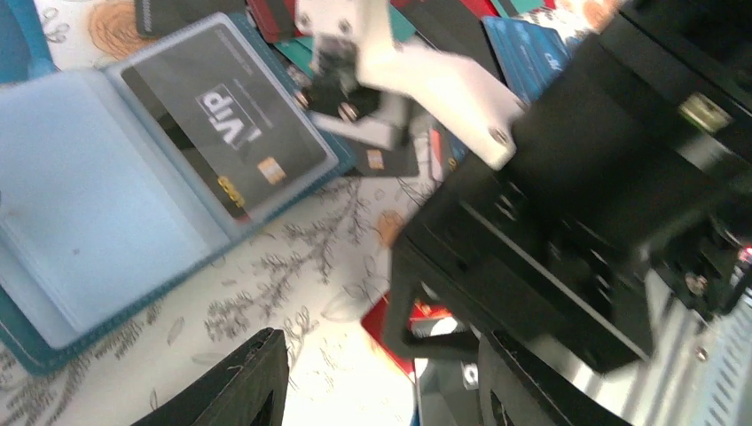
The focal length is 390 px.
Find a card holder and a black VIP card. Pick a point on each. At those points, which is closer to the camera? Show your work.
Card holder: at (43, 354), depth ≈ 13.5 cm
Black VIP card: at (252, 148), depth ≈ 17.9 cm
Comparison: 13.5 < 17.9
Closer to the camera: card holder
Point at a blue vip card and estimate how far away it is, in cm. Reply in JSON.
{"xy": [528, 46], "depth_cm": 30.2}
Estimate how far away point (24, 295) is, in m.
0.134
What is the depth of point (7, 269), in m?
0.134
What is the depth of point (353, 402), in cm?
17.8
